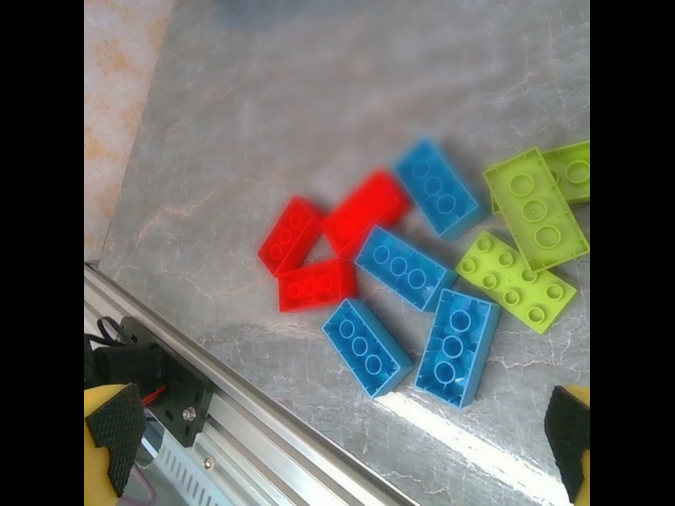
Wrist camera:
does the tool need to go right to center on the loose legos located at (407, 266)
Yes.

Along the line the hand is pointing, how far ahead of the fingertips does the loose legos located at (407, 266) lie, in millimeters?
169

